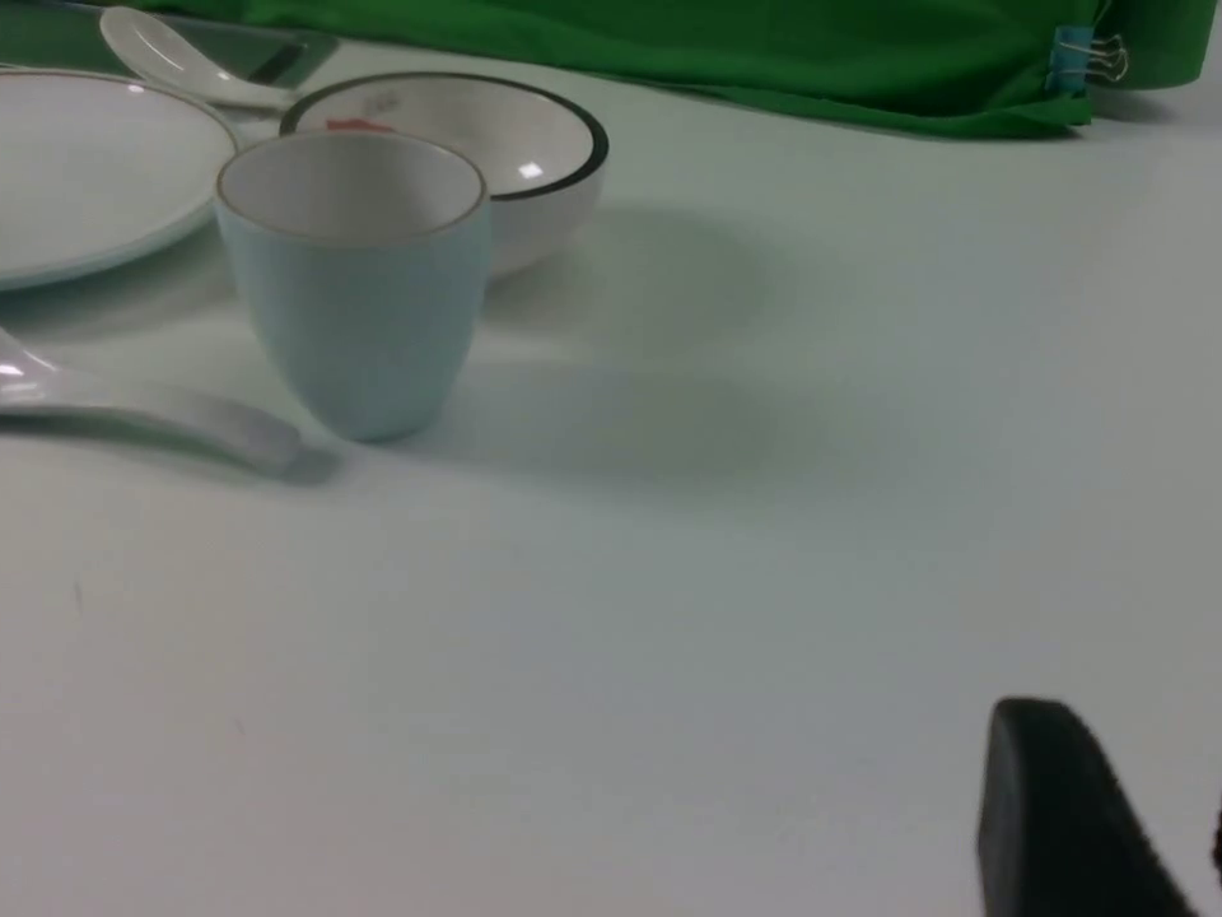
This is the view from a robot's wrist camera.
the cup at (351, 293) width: 6.8cm
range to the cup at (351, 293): 30.7cm
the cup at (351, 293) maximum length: 9.6cm
